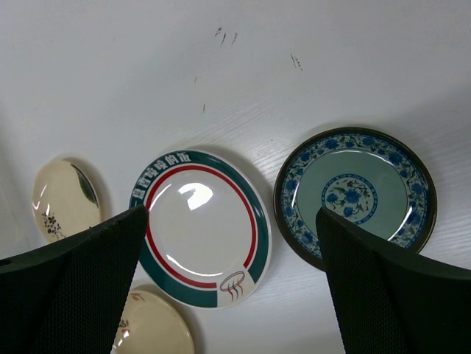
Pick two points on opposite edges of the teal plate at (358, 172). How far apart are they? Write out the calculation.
Real size ≈ 14.9 cm
Opposite edges: (275, 209), (431, 180)
Apparent size = √((431 - 275)² + (209 - 180)²) = 159 px
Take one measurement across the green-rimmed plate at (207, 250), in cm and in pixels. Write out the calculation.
Real size ≈ 19.4 cm
Opposite edges: (187, 150), (216, 307)
Apparent size = √((216 - 187)² + (307 - 150)²) = 160 px
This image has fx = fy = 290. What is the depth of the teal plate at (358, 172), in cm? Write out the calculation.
Depth = focal length × real size / apparent size = 290 × 14.9 / 159 = 27.2 cm
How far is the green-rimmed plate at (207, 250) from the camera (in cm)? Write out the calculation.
Depth = focal length × real size / apparent size = 290 × 19.4 / 160 = 35.2 cm
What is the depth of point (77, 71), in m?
0.41
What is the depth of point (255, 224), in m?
0.33
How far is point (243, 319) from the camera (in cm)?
36.3
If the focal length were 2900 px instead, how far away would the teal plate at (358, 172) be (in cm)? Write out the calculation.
Depth = focal length × real size / apparent size = 2900 × 14.9 / 159 = 271.8 cm
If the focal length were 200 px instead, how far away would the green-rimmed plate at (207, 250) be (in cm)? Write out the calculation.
Depth = focal length × real size / apparent size = 200 × 19.4 / 160 = 24.2 cm
